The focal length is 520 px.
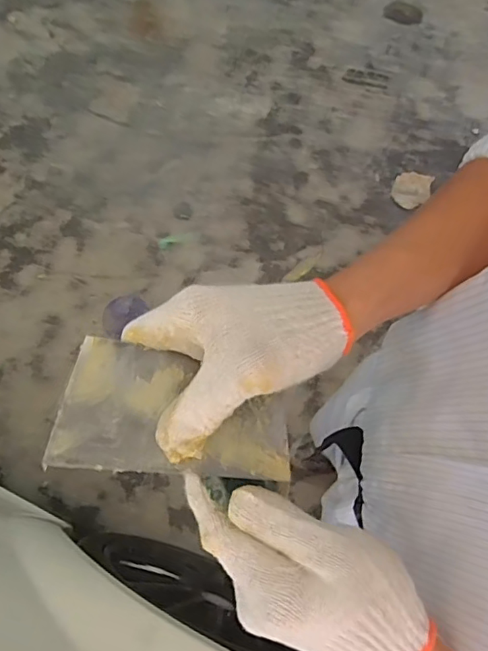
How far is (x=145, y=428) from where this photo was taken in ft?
0.951

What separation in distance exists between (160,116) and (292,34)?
1.880 ft

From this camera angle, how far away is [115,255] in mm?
1614

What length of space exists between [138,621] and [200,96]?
1598mm

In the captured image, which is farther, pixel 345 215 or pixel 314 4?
pixel 314 4

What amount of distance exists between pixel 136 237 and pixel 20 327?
43.8cm

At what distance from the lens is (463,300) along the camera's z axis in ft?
1.093

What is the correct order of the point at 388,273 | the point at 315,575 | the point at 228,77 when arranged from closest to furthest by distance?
the point at 315,575, the point at 388,273, the point at 228,77

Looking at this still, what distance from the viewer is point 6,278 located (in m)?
1.589

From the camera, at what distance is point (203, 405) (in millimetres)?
282

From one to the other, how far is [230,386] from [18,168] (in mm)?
1691

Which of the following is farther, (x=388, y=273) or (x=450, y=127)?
(x=450, y=127)

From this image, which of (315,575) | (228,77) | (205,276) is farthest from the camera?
(228,77)

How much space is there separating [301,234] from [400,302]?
4.370 ft

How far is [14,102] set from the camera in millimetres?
1768

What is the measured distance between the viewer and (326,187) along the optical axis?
1.664 meters

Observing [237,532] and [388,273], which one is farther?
[388,273]

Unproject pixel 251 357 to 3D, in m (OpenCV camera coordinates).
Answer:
(0.004, 0.017, 0.276)

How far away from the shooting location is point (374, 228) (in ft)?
5.342

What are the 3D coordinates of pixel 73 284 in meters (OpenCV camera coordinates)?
(-0.518, -0.124, 1.581)

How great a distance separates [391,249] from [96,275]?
4.534 ft

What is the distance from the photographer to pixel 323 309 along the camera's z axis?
30.0 centimetres

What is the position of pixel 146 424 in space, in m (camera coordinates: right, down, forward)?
(-0.054, 0.055, 0.291)
